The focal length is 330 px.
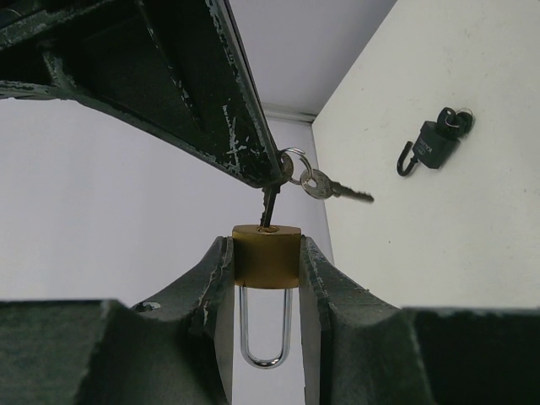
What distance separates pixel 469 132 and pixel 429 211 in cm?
12.2

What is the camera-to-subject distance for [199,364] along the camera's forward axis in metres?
0.060

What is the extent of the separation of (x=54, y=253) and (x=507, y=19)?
784 mm

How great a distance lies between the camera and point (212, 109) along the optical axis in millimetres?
124

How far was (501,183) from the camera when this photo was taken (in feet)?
1.267

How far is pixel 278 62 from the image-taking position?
75.6 centimetres

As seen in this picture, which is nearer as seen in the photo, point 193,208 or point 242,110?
point 242,110

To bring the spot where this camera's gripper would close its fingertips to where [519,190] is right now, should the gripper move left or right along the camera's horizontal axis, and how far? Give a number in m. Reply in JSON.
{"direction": "right", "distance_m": 0.279}

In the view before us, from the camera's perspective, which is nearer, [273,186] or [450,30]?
[273,186]

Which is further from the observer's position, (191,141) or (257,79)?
(257,79)

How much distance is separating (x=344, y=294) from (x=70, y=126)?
810mm

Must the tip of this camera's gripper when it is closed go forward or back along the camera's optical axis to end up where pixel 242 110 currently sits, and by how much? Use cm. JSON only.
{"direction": "back", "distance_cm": 2.5}

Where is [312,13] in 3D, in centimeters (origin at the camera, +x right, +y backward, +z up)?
(8.4, -65.2, 38.2)

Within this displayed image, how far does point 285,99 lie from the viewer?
866 mm

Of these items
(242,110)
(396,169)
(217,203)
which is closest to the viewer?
(242,110)

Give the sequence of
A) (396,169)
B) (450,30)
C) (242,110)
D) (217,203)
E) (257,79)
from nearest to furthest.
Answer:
(242,110), (450,30), (396,169), (217,203), (257,79)

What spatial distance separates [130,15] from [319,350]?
4.72 inches

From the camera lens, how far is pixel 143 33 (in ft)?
0.379

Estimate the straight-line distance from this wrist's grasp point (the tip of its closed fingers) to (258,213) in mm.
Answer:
617

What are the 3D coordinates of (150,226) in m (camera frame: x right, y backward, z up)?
(-0.247, -0.682, -0.043)

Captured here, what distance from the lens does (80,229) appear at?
641 mm

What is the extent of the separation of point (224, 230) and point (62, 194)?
33.5 cm

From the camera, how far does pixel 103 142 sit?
0.727 metres

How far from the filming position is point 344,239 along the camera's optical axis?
0.704 metres

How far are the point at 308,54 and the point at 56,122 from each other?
0.576m

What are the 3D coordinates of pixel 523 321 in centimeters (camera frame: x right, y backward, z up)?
(2.5, -3.2, -1.1)

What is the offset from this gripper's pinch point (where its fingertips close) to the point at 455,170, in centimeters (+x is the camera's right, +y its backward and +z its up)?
(25.3, -30.0, 6.6)
